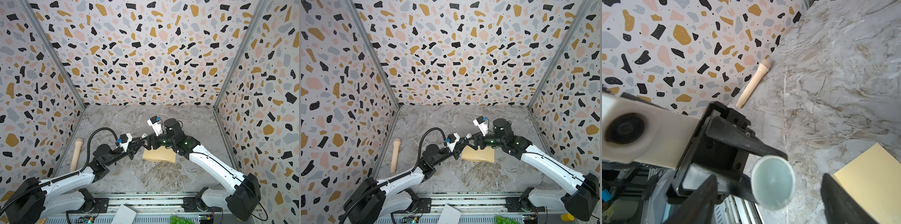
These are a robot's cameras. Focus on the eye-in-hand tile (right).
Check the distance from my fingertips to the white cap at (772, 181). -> About 0.2 in.
